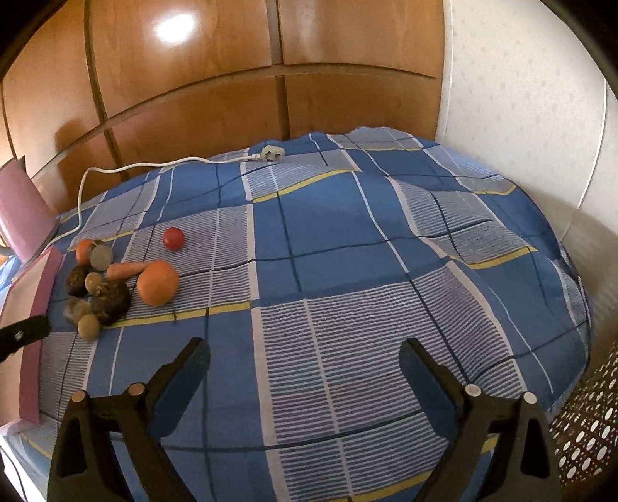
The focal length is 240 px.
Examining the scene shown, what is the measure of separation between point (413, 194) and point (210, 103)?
40.0cm

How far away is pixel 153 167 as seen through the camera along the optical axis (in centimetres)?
38.9

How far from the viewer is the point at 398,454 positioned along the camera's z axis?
0.10 metres

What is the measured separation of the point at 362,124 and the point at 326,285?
42.9 cm

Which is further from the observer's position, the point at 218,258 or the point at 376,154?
the point at 376,154

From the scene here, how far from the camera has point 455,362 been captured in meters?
0.13

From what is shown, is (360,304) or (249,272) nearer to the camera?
(360,304)

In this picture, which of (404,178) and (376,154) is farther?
(376,154)

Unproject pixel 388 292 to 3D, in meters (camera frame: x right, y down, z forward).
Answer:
(0.068, 0.018, 0.181)

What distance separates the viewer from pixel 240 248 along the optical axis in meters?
0.23

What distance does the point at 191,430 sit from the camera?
112 millimetres

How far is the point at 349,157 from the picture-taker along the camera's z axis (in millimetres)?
355

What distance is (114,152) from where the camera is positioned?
35.1 centimetres

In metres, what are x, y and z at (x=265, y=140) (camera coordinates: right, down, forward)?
(-0.078, -0.267, 0.436)

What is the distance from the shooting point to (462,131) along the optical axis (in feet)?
1.27

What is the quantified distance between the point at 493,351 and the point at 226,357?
0.593ft

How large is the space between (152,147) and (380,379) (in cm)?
54.5
